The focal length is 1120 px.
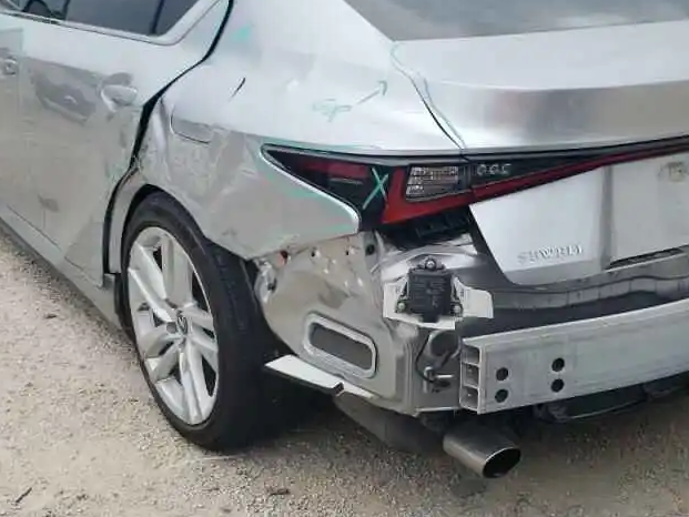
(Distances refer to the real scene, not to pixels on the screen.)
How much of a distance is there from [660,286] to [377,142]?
2.50 ft

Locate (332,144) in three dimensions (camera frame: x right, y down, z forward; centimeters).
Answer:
(-3, -25, 249)

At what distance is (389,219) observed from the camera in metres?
2.39

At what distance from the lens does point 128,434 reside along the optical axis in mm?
3438

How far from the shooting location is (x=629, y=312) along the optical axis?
250 centimetres

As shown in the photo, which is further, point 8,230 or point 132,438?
point 8,230

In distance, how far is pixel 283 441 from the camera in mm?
3336

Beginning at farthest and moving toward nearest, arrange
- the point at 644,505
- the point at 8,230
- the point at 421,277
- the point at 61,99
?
the point at 8,230 > the point at 61,99 > the point at 644,505 > the point at 421,277

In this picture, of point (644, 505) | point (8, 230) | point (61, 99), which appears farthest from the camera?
point (8, 230)

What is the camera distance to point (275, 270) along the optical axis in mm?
2733

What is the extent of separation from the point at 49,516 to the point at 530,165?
161cm

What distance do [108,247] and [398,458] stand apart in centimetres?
114

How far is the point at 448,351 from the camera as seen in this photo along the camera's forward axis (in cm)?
240

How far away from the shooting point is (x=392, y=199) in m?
2.38

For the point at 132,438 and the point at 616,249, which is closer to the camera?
the point at 616,249

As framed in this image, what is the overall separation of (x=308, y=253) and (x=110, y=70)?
3.90ft

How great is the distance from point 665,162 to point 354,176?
2.39ft

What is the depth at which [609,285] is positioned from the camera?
252cm

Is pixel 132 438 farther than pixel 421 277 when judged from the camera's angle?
Yes

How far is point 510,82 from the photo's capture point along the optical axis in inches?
95.9

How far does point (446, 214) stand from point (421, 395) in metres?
0.40

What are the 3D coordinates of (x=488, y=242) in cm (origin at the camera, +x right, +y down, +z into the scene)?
(30, -3, 233)

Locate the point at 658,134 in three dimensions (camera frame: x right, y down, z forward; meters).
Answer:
(0.71, -0.28, 2.49)
